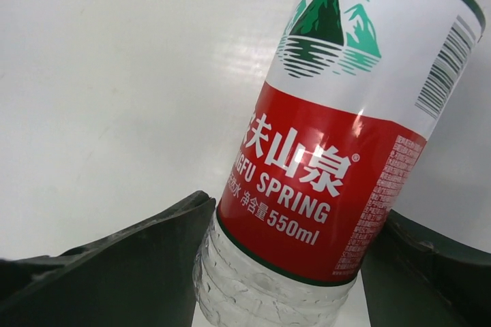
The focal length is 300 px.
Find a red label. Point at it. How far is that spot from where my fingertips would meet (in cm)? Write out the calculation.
Where the fingertips would meet: pixel (281, 198), depth ≈ 14.9 cm
Red label: pixel (326, 160), depth ≈ 8.4 cm
Forward = object depth − fingertip depth = 8.4 − 14.9 = -6.5 cm
Right of the fingertips ≈ 1.4 cm
Down from the fingertips ≈ -1.9 cm
Total distance = √(forward² + right² + down²) = √((-6.5)² + 1.4² + (-1.9)²) = 6.9 cm
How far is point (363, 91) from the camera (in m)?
0.08
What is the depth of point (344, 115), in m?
0.08
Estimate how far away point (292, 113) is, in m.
0.09
